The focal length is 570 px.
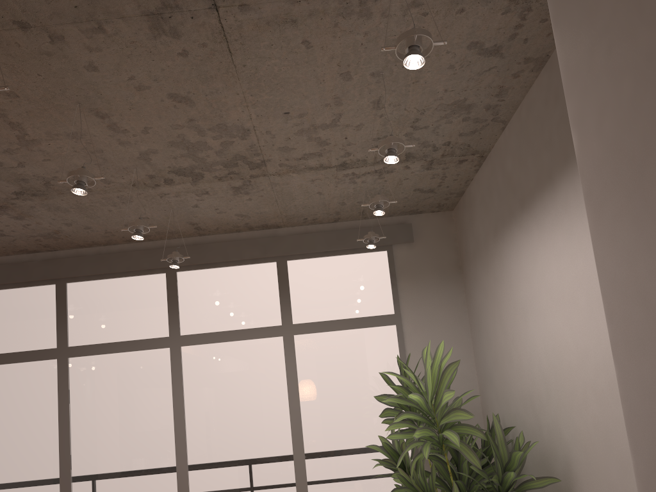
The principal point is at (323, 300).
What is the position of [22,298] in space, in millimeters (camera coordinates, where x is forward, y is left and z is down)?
(5185, 2762, -25)

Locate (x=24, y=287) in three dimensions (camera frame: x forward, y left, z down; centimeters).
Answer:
(520, 276, -13)

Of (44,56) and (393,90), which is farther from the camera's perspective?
(393,90)

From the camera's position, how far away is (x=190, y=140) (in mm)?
3359

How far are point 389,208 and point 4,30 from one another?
331 cm

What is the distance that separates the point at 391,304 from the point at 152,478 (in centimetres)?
259

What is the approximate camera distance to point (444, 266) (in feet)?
16.9

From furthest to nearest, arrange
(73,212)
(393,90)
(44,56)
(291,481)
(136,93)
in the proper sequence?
(291,481) → (73,212) → (393,90) → (136,93) → (44,56)

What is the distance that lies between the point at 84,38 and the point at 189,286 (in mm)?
2975

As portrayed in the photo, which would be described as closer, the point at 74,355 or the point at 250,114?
the point at 250,114

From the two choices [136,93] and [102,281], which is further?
[102,281]

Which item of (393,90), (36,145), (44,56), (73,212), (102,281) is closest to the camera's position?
(44,56)

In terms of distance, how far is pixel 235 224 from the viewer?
5.01 metres

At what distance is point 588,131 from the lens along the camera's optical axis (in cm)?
108

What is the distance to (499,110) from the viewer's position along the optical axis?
3368 millimetres

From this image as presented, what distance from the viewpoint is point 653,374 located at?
0.95 meters

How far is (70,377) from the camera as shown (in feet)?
16.6

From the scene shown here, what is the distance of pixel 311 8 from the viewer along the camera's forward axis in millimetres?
2318

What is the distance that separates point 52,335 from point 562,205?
4.38 meters

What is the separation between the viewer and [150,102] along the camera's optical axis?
291cm

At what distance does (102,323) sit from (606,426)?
4178mm

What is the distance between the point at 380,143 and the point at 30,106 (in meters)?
1.75

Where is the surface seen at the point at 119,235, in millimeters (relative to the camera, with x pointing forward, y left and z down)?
(4989, 1803, -578)
